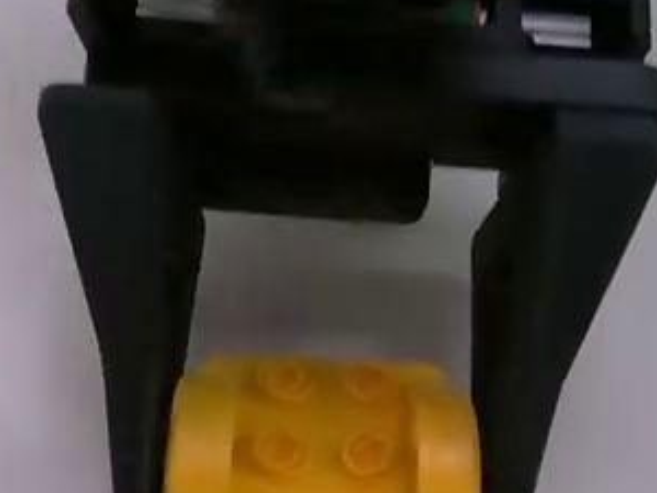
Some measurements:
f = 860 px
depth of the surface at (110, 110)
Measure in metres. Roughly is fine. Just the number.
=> 0.13
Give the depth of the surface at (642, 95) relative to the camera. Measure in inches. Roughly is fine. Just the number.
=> 5
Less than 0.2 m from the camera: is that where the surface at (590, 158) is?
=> yep
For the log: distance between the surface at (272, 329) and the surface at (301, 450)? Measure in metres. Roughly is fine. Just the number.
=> 0.06
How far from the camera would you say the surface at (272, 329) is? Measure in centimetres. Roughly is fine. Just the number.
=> 20
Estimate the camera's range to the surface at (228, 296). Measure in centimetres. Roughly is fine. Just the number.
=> 21
